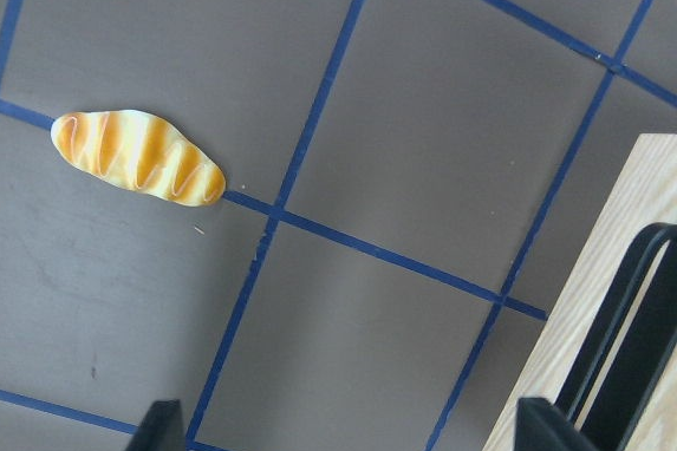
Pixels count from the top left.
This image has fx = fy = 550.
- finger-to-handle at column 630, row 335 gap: 214 millimeters
